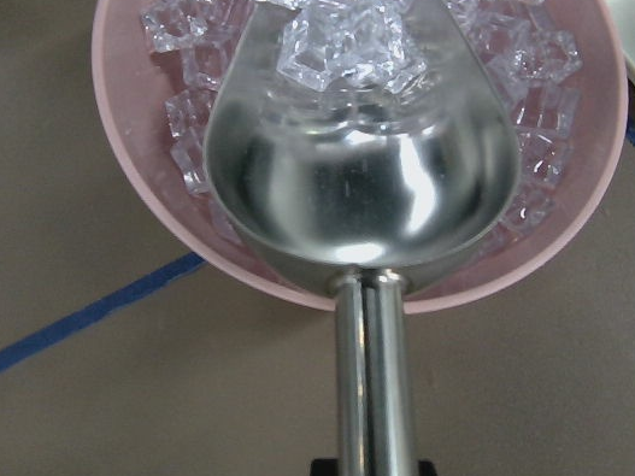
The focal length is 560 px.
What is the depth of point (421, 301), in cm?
18.0
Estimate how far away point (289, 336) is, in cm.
27.1
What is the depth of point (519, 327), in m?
0.27
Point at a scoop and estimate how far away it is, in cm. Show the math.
Position in the image: (363, 212)
Opposite edges: (276, 269), (517, 163)
Apparent size = √((517 − 276)² + (269 − 163)²) = 263 px
Real size ≈ 7.4 cm
Depth = focal length × real size / apparent size = 560 × 7.4 / 263 = 15.8 cm
